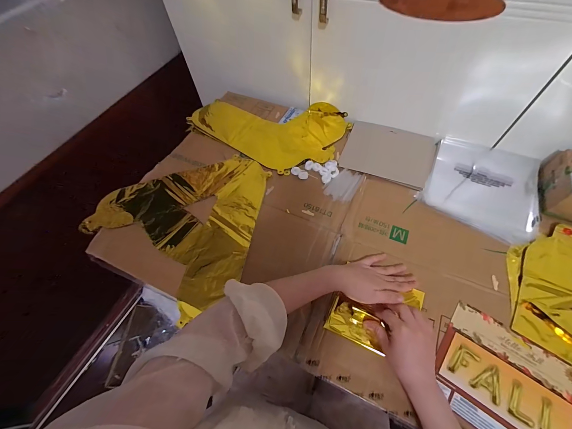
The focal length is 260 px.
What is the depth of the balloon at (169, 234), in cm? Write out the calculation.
Opposite edges: (80, 229), (269, 173)
True span ≈ 43.1 cm
Span in the image = √((269 - 80)² + (229 - 173)²) = 197 px
Distance from the camera = focal length × true span / span in the image = 260 × 43.1 / 197 = 56.9 cm
